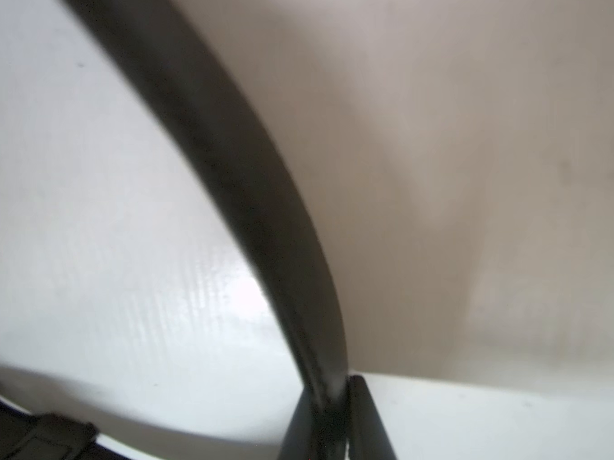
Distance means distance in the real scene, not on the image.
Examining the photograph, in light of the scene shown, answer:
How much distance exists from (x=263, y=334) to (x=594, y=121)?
4.43 inches

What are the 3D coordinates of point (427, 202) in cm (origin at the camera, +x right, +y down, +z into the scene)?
(3.5, -0.7, 8.4)

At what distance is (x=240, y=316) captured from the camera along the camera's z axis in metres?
0.11

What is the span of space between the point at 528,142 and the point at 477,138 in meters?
0.01

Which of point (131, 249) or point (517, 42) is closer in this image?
point (517, 42)

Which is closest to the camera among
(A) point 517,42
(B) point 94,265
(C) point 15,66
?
(A) point 517,42

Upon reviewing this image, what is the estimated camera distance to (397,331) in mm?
100

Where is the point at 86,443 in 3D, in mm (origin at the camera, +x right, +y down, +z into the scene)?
(-99, 90, 146)

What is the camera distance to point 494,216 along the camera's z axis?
8.2 centimetres

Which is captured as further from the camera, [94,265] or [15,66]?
[94,265]

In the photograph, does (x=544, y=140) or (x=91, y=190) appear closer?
(x=544, y=140)

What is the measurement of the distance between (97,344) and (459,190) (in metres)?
0.14

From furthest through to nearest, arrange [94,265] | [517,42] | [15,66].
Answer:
[94,265]
[15,66]
[517,42]

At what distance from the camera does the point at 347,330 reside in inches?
4.11

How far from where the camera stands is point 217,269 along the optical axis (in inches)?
4.05

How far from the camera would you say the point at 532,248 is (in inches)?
3.23

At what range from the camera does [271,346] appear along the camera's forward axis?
0.11 m

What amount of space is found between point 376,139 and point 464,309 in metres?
0.06

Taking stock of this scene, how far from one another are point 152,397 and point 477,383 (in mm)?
126

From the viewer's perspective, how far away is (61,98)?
90mm

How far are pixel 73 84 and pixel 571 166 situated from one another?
135 mm

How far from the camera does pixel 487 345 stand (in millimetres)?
95

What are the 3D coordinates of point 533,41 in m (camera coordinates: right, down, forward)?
(0.053, -0.041, 0.067)
